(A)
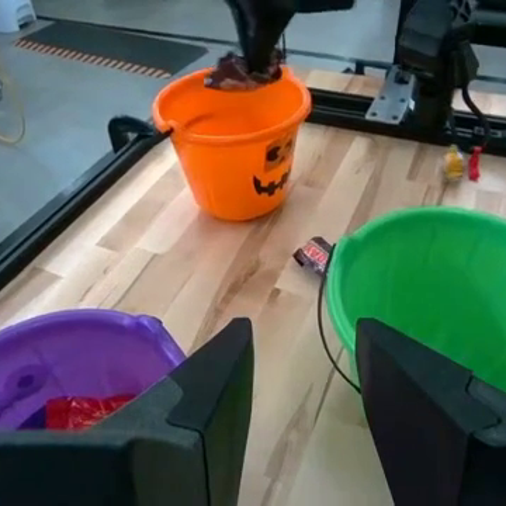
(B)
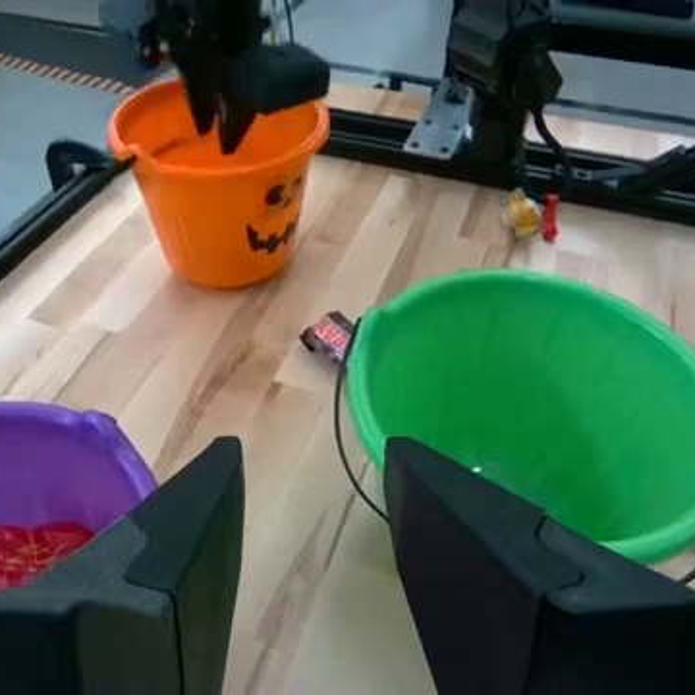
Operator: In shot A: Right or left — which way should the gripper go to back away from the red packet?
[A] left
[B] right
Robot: [B] right
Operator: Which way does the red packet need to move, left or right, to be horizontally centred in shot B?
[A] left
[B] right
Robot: [B] right
